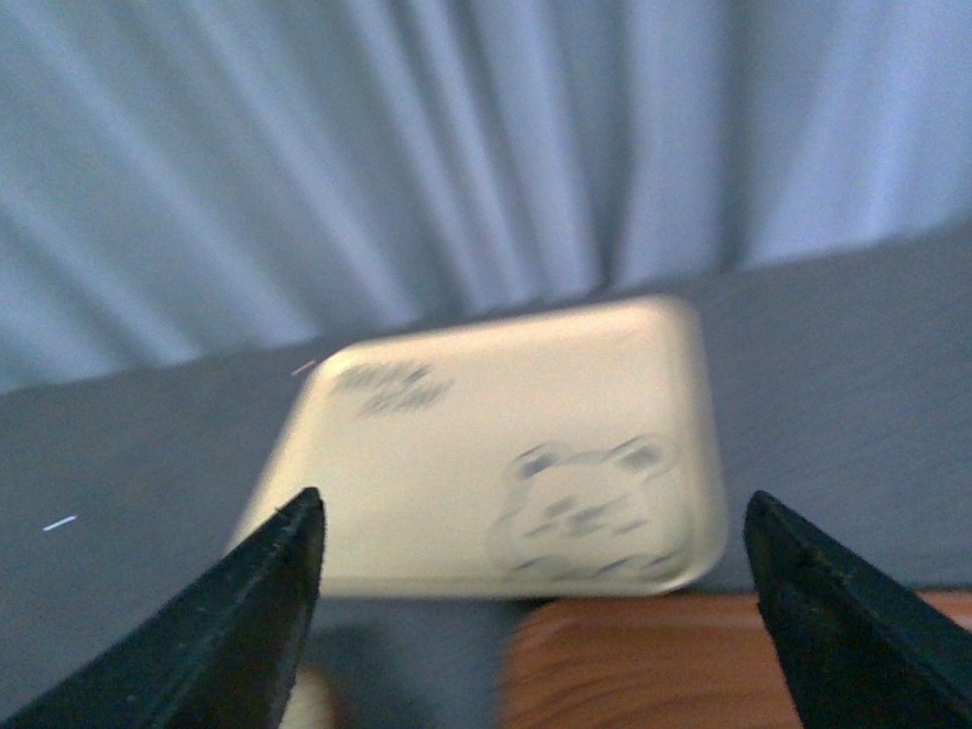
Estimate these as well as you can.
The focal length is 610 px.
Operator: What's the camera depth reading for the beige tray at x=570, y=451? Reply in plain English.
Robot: Somewhere near 38.4 centimetres.
